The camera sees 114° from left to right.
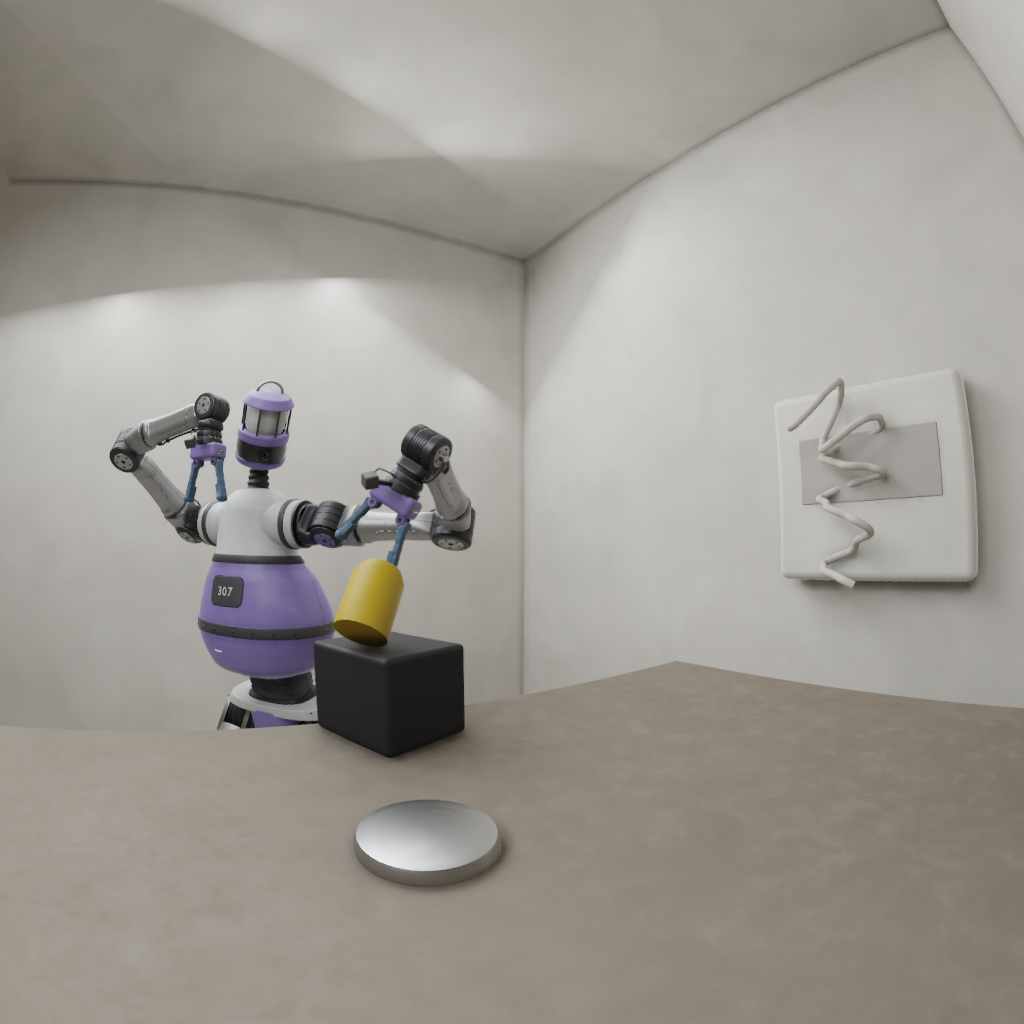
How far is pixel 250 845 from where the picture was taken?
0.417 meters

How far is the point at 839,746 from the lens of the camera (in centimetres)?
64.0

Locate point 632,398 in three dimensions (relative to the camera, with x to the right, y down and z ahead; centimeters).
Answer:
(58.4, -55.0, 240.5)

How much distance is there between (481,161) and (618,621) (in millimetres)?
2429

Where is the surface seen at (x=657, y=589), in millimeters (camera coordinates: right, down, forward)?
(655, 349, 2234)

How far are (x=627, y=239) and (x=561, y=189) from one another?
471 millimetres

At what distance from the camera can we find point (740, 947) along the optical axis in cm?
27.7

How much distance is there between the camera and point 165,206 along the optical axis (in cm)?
199.8

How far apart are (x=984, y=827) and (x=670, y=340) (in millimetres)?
2207

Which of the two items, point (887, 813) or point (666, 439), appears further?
point (666, 439)

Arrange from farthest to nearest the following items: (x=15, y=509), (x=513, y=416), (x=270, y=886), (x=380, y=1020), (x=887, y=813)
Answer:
(x=513, y=416) → (x=15, y=509) → (x=887, y=813) → (x=270, y=886) → (x=380, y=1020)

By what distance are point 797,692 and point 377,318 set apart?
8.752ft

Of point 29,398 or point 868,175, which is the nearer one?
point 868,175

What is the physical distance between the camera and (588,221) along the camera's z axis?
8.821ft

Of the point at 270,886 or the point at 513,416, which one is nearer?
the point at 270,886

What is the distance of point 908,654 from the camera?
1.264m

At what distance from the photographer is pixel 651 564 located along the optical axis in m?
2.273

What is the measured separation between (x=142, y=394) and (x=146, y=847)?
234.3cm

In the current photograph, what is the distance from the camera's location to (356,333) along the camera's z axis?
2.620 m

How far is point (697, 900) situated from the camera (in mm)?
351

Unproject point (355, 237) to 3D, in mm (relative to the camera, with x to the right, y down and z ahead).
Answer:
(-916, -1606, 2618)

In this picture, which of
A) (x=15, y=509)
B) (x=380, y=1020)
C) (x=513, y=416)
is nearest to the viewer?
(x=380, y=1020)

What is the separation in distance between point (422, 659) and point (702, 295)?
6.541 ft
